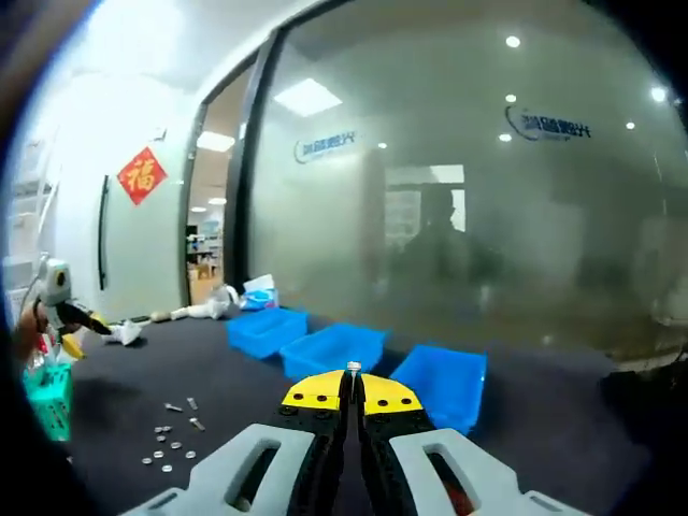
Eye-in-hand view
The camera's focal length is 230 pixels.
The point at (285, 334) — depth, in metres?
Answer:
0.442 m
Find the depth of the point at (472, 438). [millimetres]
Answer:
186 mm
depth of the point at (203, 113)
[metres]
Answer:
1.287 m
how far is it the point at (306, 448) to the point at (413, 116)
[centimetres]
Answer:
63.1 cm
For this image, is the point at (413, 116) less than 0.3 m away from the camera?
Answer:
no
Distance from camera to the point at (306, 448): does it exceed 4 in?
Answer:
no
